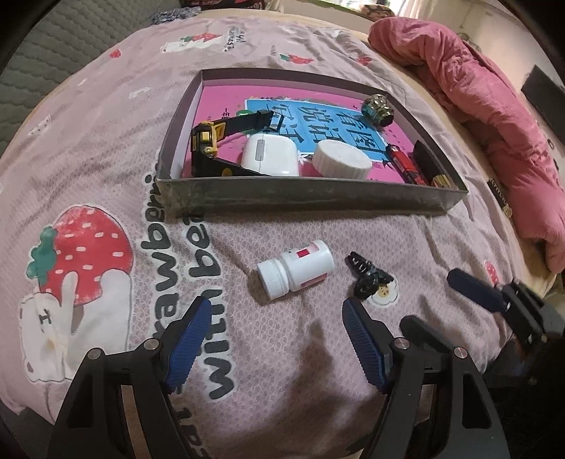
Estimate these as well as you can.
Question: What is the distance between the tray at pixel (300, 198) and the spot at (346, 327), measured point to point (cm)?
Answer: 9.3 cm

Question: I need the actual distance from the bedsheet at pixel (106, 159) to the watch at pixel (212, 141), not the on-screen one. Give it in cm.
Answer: 13.1 cm

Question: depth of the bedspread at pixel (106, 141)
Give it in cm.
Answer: 16.3 cm

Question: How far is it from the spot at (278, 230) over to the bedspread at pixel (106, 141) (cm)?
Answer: 21.4 cm

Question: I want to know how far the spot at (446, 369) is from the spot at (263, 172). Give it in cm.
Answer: 15.2 cm

